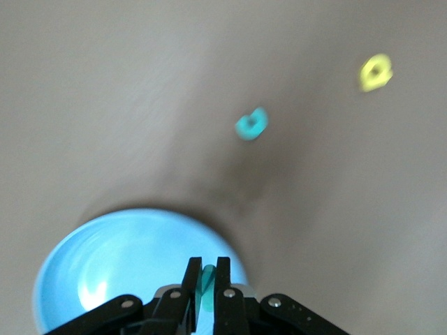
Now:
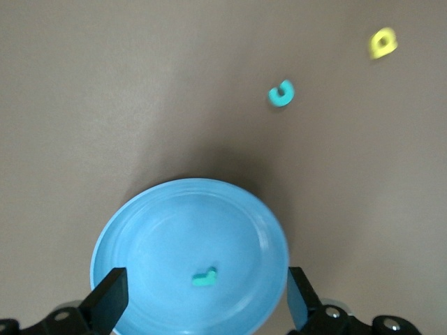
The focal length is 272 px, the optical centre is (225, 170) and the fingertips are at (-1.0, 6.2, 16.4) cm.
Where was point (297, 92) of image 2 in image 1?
[271, 121]
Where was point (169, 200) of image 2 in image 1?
[122, 228]
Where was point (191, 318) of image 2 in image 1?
out of view
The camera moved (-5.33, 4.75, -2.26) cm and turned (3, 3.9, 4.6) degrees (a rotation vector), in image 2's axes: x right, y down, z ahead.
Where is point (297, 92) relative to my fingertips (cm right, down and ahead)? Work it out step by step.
In image 1: (271, 121)
Lens distortion: small
Corrected for the turn = (271, 121) rotated by (-3, -3.9, -4.6) degrees = (248, 133)
Disparity in x = 248 - 297 = -49 px
Pixels from centre = 248 - 225 = 23 px
Depth = (focal length * move right - pixels from centre * move ahead) / disparity = (272 * (-5.33) - 23 * (-2.26)) / (-49) = (-1449.76 - (-51.98)) / (-49) = -1397.78 / (-49) = 28.5 cm
Right of the camera = (x - centre x) * depth / focal length = (297 - 225) * 28.5 / 272 = 7.5 cm
Down from the camera = (y - centre y) * depth / focal length = (92 - 170) * 28.5 / 272 = -8.2 cm
From the fingertips = (right, down, depth) - fingertips = (7.5, -8.2, 28.5) - (-1.0, 6.2, 16.4) = (8.5, -14.4, 12.1) cm
Between the fingers? no
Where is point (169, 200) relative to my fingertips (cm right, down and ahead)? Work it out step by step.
In image 1: (122, 228)
Lens distortion: small
Corrected for the turn = (122, 228) rotated by (-3, -3.9, -4.6) degrees = (105, 254)
Disparity in x = 105 - 169 = -64 px
Pixels from centre = 105 - 225 = -120 px
Depth = (focal length * move right - pixels from centre * move ahead) / disparity = (272 * (-5.33) - (-120) * (-2.26)) / (-64) = (-1449.76 - 271.2) / (-64) = -1720.96 / (-64) = 26.9 cm
Right of the camera = (x - centre x) * depth / focal length = (169 - 225) * 26.9 / 272 = -5.5 cm
Down from the camera = (y - centre y) * depth / focal length = (200 - 170) * 26.9 / 272 = 3.0 cm
From the fingertips = (right, down, depth) - fingertips = (-5.5, 3.0, 26.9) - (-1.0, 6.2, 16.4) = (-4.5, -3.2, 10.5) cm
Between the fingers? no
